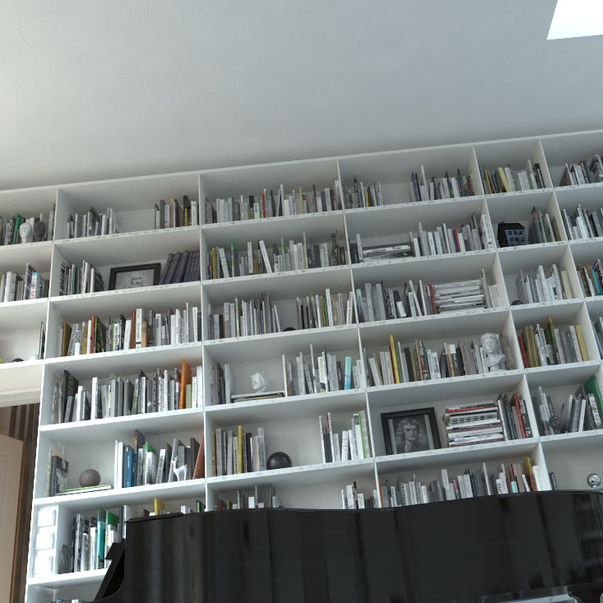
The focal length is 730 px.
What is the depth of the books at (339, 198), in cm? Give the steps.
Edge pixels: (337, 180), (342, 212)
True size ≈ 20.3 cm
Size in pixels = √((342 − 337)² + (212 − 180)²) = 32 px
Distance from the camera = focal length × true size / size in pixels = 730 × 20.3 / 32 = 463.1 cm
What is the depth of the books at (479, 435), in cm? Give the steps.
Edge pixels: (449, 440), (502, 434)
True size ≈ 28.9 cm
Size in pixels = √((502 − 449)² + (440 − 434)²) = 53 px
Distance from the camera = focal length × true size / size in pixels = 730 × 28.9 / 53 = 398.1 cm
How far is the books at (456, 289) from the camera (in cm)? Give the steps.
Edge pixels: (433, 289), (479, 287)
True size ≈ 27.1 cm
Size in pixels = √((479 − 433)² + (289 − 287)²) = 46 px
Distance from the camera = focal length × true size / size in pixels = 730 × 27.1 / 46 = 430.1 cm
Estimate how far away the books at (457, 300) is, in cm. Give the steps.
Edge pixels: (436, 299), (483, 299)
True size ≈ 27.5 cm
Size in pixels = 483 − 436 = 47 px
Distance from the camera = focal length × true size / size in pixels = 730 × 27.5 / 47 = 427.1 cm
